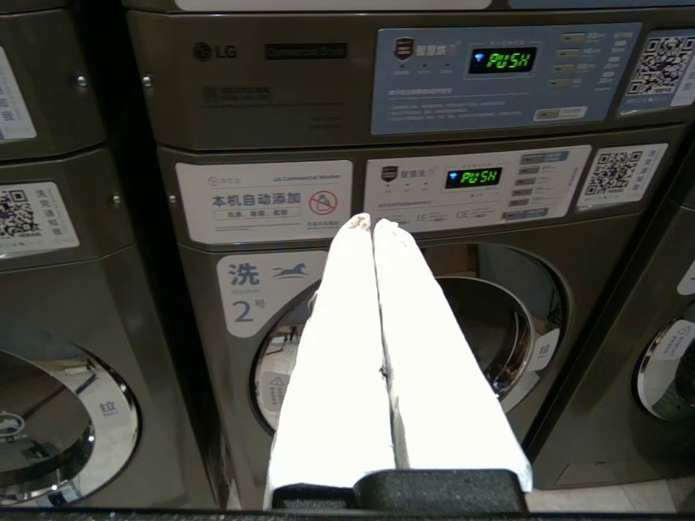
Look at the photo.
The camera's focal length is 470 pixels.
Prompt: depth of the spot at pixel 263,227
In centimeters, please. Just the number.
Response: 55.4

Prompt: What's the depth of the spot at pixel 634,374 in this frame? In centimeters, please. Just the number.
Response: 92.5

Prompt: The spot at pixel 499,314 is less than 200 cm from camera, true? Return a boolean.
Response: true

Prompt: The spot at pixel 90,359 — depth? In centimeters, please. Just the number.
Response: 65.5

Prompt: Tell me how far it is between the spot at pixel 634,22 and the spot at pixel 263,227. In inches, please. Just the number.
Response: 17.4

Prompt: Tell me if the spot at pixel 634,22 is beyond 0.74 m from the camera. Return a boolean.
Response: false

